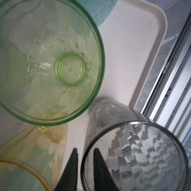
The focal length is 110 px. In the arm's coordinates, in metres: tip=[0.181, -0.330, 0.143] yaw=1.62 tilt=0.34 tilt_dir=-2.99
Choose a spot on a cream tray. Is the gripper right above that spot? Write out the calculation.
Cream tray: at (143, 49)
Where the gripper would land: (85, 155)
Offset right in the image ≈ 0.107 m
Offset up in the image ≈ 0.112 m
Image right, in the arm's axes = (cos(yaw), sin(yaw)) = (cos(1.62), sin(1.62)) = (-0.049, 0.999)
Image up, in the arm's axes = (-sin(yaw), cos(yaw)) = (-0.999, -0.049)
Move = offset right · image right + offset up · image up = 0.107 · (-0.049, 0.999) + 0.112 · (-0.999, -0.049) = (-0.117, 0.101) m
New position = tip + move = (0.181, -0.330) + (-0.117, 0.101) = (0.064, -0.229) m
Length of the move = √((-0.117)² + 0.101²) = 0.155 m
Lined up (within 0.02 m)? 0.155 ≥ 0.02, so no
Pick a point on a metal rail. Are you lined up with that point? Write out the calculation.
Metal rail: at (184, 82)
Where the gripper would land: (85, 155)
Offset right in the image ≈ 0.197 m
Offset up in the image ≈ 0.054 m
Image right, in the arm's axes = (cos(yaw), sin(yaw)) = (cos(1.62), sin(1.62)) = (-0.049, 0.999)
Image up, in the arm's axes = (-sin(yaw), cos(yaw)) = (-0.999, -0.049)
Move = offset right · image right + offset up · image up = 0.197 · (-0.049, 0.999) + 0.054 · (-0.999, -0.049) = (-0.064, 0.194) m
New position = tip + move = (0.181, -0.330) + (-0.064, 0.194) = (0.117, -0.136) m
Length of the move = √((-0.064)² + 0.194²) = 0.204 m
Lined up (within 0.02 m)? 0.204 ≥ 0.02, so no
